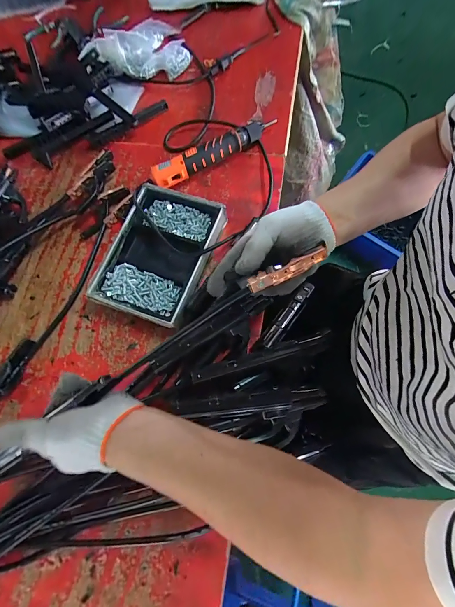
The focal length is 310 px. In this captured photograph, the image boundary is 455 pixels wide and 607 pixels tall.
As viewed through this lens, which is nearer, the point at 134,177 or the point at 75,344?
the point at 75,344

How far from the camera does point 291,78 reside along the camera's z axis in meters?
0.68

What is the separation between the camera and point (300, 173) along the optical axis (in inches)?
44.79

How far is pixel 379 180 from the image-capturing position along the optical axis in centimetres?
40.1

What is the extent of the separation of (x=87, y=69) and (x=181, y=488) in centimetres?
77.4

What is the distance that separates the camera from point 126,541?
0.39 m

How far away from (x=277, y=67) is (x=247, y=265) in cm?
57.4

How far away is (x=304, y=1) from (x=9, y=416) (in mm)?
1038

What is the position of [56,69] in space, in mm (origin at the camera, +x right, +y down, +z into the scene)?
(-348, -477, 625)

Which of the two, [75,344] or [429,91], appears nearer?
[75,344]

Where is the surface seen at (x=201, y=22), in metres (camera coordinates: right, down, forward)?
(-0.060, -0.655, 0.714)

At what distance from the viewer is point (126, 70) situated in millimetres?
649

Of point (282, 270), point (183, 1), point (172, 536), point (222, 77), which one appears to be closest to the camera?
point (282, 270)

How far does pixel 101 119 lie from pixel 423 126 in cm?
57.6

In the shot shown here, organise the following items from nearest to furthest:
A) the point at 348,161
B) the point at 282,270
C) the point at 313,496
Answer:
1. the point at 313,496
2. the point at 282,270
3. the point at 348,161

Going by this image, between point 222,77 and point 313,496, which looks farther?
point 222,77

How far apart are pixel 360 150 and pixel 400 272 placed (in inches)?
54.25

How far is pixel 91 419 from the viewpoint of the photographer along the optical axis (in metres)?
0.31

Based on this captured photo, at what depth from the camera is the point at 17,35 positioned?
0.75m

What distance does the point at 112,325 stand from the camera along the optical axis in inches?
19.88

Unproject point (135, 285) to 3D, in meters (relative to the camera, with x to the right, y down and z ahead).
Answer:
(-0.148, -0.028, 0.491)

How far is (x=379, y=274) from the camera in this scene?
54.6 centimetres

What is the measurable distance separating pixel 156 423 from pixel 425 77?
6.546 feet
